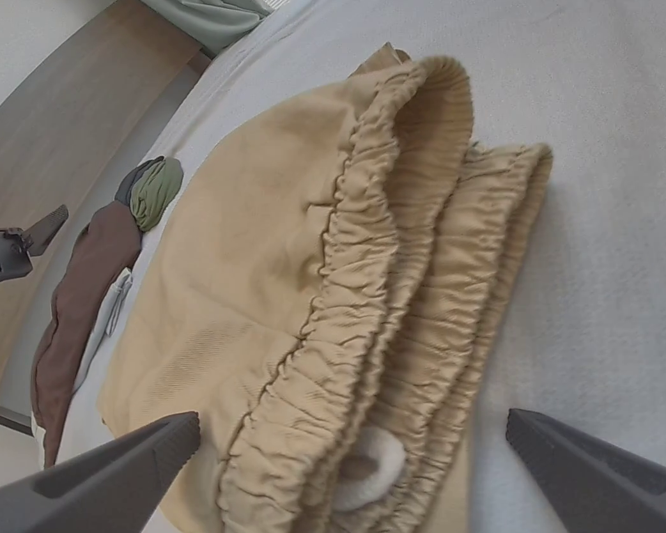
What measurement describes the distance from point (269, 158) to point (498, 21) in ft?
0.51

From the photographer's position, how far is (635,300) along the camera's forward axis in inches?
2.52

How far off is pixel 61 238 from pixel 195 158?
2.200ft

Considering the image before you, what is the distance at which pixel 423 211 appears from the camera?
90 mm

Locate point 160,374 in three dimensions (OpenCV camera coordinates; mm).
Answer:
(-69, 43, 121)

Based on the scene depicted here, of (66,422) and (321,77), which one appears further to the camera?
(66,422)

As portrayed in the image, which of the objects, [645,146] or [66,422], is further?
[66,422]

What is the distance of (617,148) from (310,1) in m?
0.77

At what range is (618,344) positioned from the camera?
0.06 meters

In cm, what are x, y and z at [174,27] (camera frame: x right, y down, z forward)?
(-65.3, -95.1, 107.9)

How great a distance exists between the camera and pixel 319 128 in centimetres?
12.9

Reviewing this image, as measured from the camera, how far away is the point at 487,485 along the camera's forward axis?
0.228 feet

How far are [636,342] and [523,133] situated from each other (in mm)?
85

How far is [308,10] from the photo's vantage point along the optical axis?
550mm

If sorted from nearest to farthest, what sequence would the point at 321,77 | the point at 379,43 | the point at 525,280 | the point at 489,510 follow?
the point at 489,510, the point at 525,280, the point at 379,43, the point at 321,77

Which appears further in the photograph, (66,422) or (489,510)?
(66,422)

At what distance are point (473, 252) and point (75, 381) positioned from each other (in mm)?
514

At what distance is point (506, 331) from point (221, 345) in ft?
0.30

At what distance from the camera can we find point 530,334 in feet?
0.26

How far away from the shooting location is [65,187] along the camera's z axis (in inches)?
31.68

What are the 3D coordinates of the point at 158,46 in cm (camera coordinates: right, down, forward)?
(-67.9, -82.9, 103.6)

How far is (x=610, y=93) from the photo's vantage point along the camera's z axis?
89 mm

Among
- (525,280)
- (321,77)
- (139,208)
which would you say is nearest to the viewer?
(525,280)
